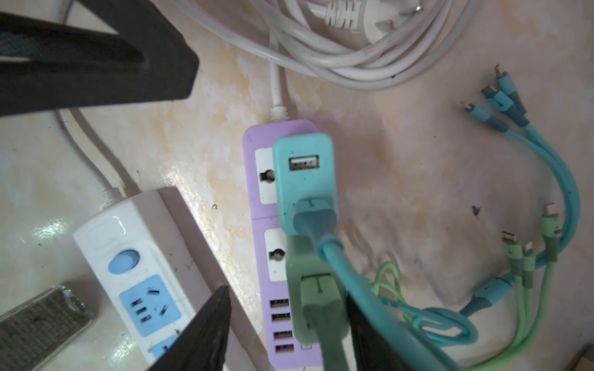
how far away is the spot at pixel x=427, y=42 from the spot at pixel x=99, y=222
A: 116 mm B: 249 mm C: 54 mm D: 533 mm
B
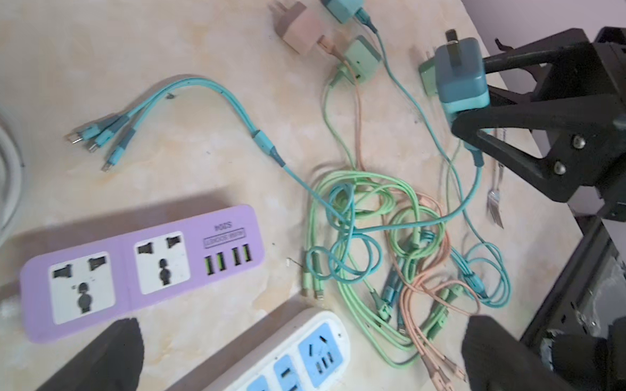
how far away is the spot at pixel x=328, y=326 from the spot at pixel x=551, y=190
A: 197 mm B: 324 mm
A
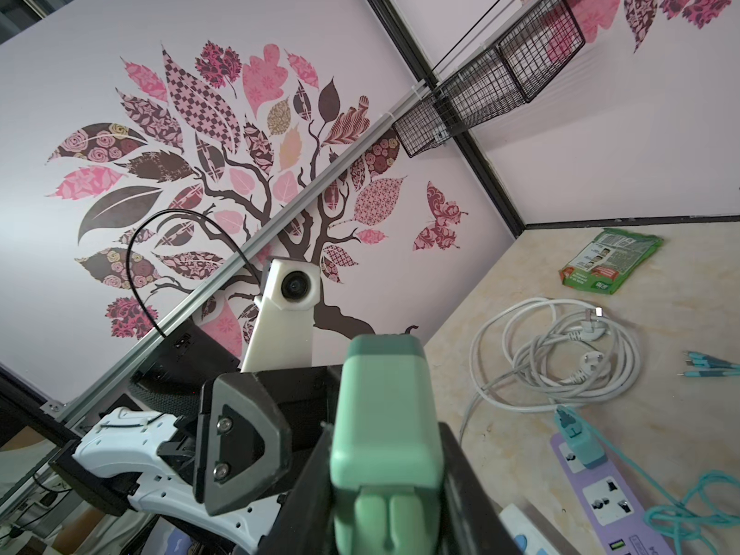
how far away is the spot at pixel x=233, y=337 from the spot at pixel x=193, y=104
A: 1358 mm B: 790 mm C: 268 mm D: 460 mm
D
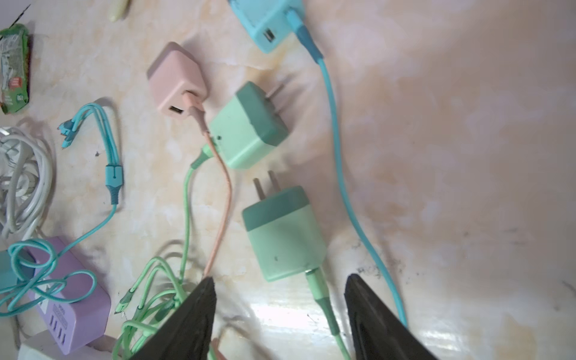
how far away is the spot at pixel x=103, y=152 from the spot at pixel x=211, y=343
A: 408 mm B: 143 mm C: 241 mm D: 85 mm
C
